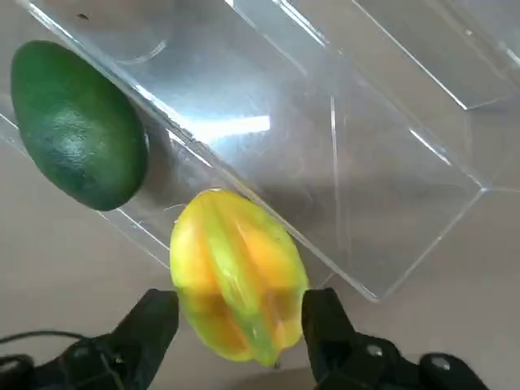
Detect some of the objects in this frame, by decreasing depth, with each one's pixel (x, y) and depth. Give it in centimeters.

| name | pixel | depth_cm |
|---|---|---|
| clear plastic container | [250, 98] | 23.1 |
| green avocado | [80, 130] | 15.1 |

